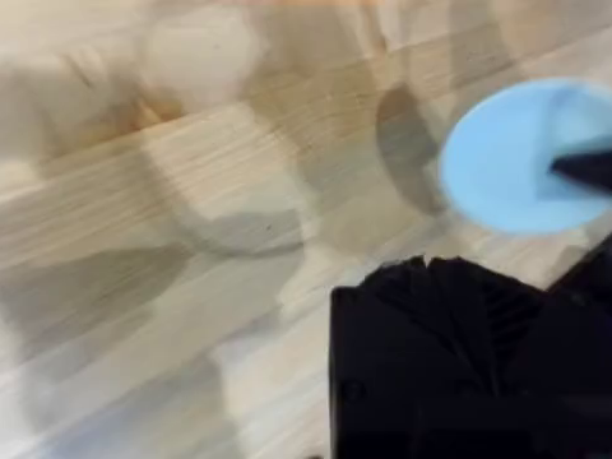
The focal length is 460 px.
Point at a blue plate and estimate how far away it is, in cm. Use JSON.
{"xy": [546, 120], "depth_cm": 26.6}
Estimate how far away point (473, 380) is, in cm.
12.8
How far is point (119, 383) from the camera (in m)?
0.27
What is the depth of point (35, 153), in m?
0.23
